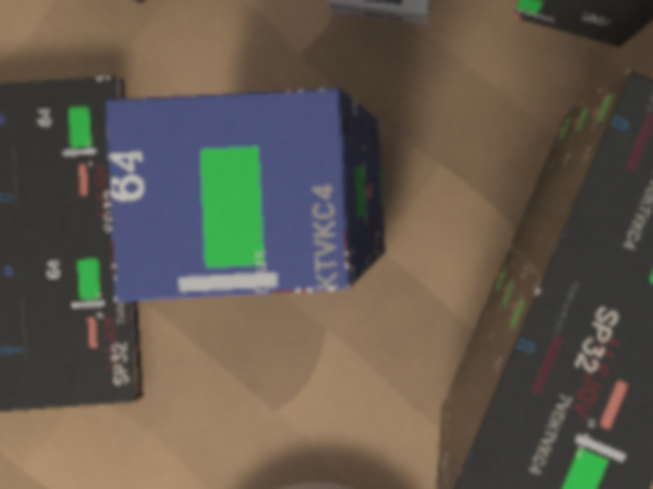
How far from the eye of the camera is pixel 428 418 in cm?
61.9

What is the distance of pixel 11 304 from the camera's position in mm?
620

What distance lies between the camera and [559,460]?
387 millimetres

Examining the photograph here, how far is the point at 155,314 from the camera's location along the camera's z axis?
2.067ft
